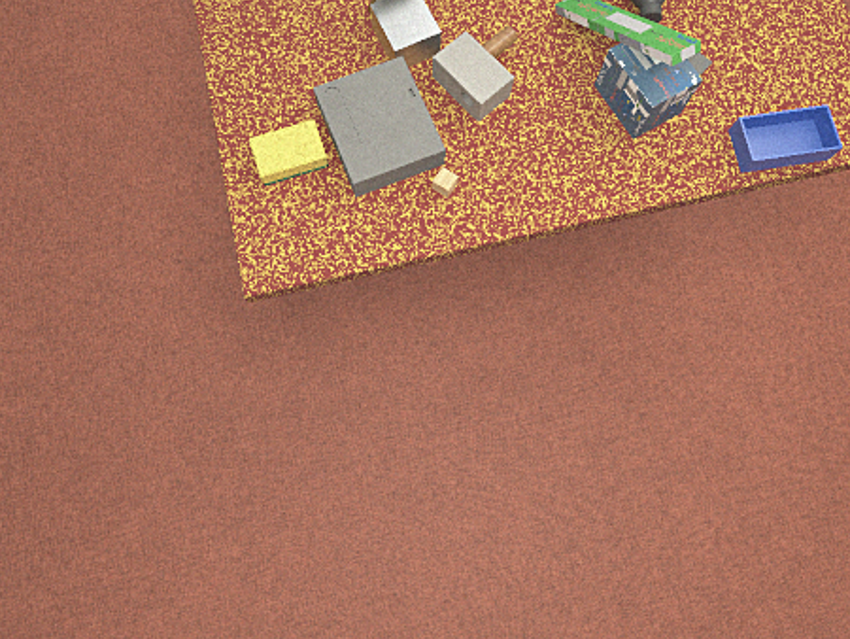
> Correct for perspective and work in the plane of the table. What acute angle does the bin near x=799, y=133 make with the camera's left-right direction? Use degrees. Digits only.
9
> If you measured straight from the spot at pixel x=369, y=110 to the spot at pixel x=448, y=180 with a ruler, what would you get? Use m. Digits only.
0.14
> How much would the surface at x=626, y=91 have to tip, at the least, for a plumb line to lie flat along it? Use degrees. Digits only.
1
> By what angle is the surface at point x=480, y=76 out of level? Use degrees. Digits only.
0
